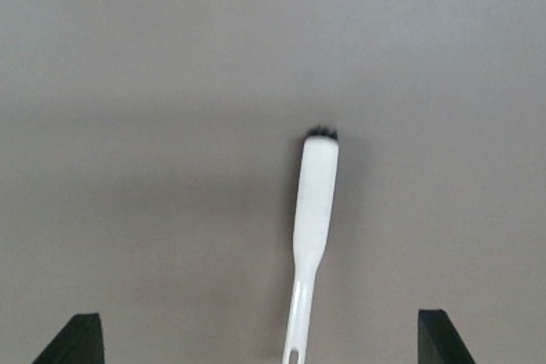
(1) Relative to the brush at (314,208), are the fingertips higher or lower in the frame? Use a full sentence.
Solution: The fingertips are lower in the frame.
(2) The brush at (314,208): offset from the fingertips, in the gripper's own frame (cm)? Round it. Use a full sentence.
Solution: It's 3 cm to the right, 8 cm down and 43 cm forward in the gripper's frame.
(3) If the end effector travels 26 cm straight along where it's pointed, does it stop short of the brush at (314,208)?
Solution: yes
